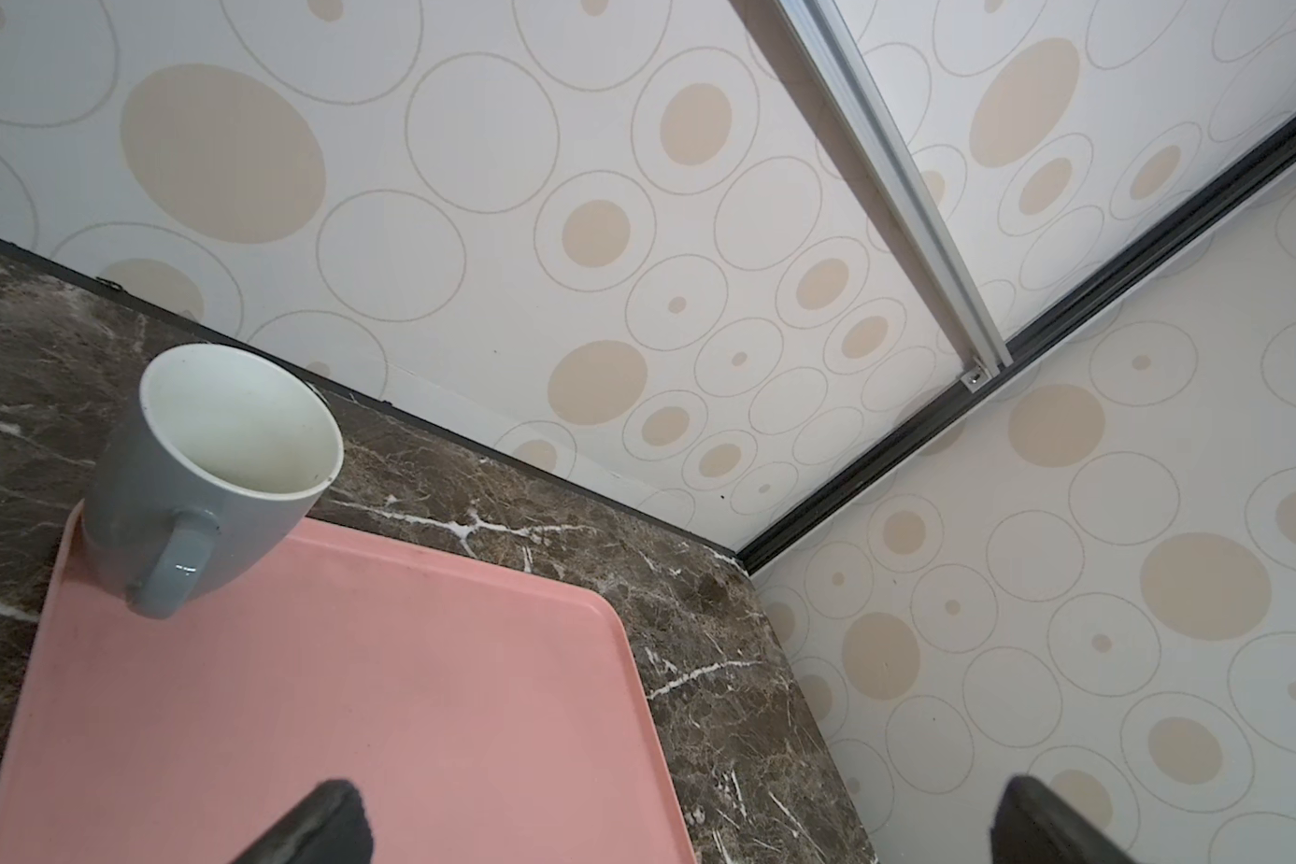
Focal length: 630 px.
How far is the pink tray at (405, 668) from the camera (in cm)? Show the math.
Actual size ~ 37.6 cm
Edge pixels: (2, 765), (665, 765)
Apparent size = 665 - 2 = 663 px
Depth = focal length * actual size / apparent size = 630 * 37.6 / 663 = 35.7 cm
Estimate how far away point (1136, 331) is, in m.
0.758
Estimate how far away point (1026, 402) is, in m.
0.812
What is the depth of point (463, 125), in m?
0.428
